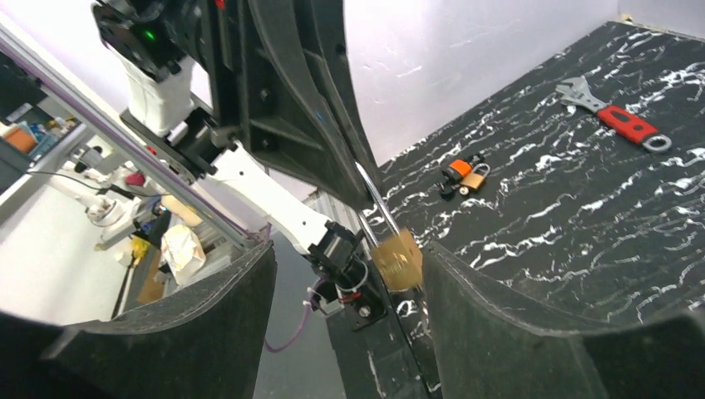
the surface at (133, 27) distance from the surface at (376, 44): 56.7 cm
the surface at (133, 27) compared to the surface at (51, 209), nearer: the surface at (133, 27)
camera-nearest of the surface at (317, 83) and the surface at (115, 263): the surface at (317, 83)
